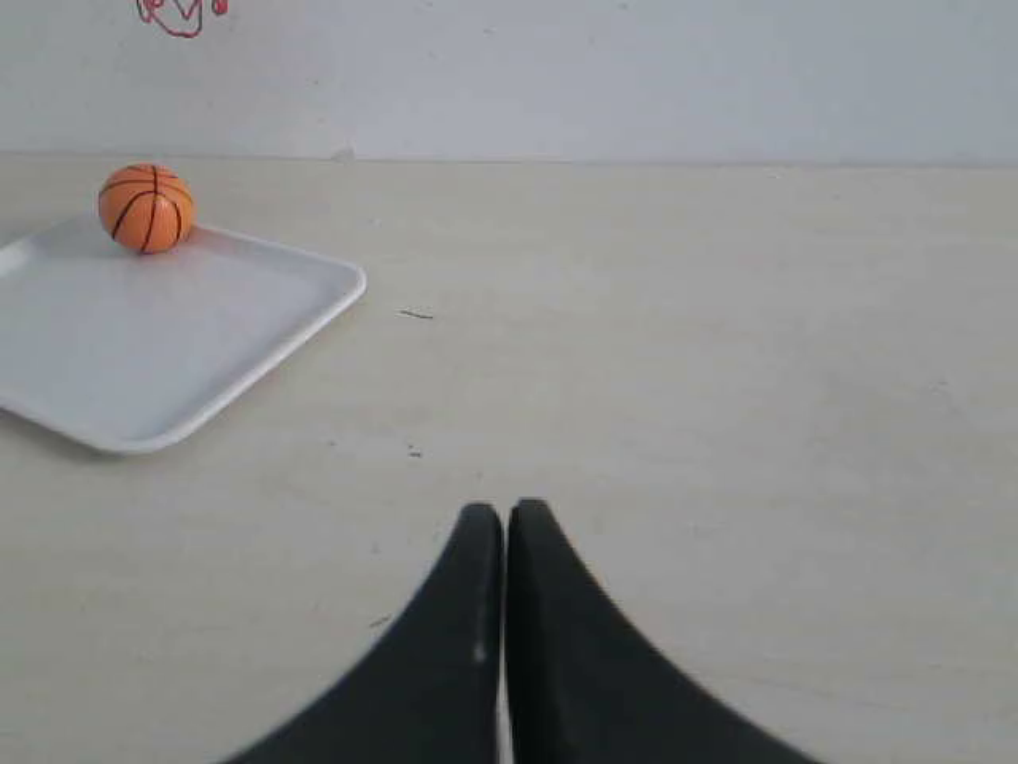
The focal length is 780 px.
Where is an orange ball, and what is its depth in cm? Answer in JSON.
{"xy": [148, 209], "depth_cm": 51.9}
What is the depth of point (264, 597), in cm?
31.6
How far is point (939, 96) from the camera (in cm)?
62.6
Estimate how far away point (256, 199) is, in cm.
63.0
